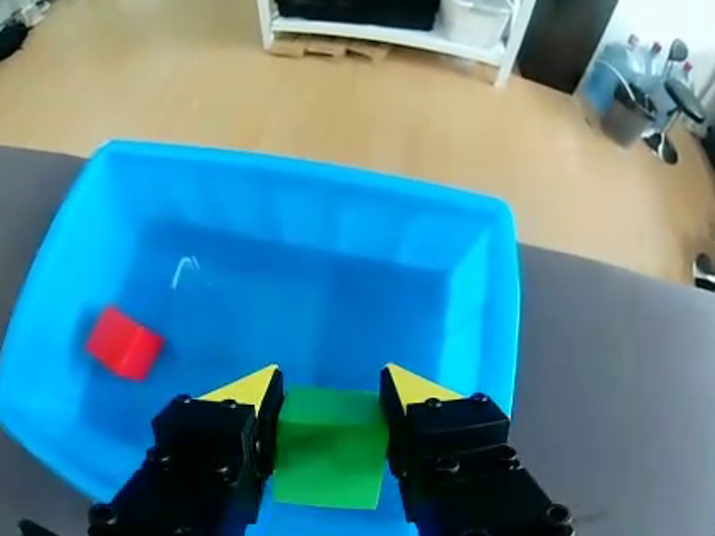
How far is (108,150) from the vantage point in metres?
0.155

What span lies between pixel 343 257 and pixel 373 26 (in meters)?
1.494

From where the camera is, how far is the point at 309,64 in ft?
4.529

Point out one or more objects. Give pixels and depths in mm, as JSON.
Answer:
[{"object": "blue plastic box", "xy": [473, 289], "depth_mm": 168}, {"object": "red cube", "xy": [123, 343], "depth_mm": 154}, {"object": "green cube", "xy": [331, 466], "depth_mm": 99}]

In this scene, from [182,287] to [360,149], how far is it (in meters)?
1.073

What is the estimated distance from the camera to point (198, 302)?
197 millimetres

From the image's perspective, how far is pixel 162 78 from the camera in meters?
1.350

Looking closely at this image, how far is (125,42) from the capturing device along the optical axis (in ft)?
4.913

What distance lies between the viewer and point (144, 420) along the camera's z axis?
0.165 m

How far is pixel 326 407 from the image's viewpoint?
0.346 ft

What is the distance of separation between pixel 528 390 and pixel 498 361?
0.083 metres

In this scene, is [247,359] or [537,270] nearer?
[247,359]

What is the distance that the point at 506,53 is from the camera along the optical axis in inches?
48.77

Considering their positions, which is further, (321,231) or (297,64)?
(297,64)

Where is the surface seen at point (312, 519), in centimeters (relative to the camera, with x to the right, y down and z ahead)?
(-2.1, 13.0, 14.9)

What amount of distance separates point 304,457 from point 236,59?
174.6 cm

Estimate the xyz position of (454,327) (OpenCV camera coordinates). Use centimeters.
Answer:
(5.2, 3.3, 18.6)

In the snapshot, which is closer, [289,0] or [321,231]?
[321,231]
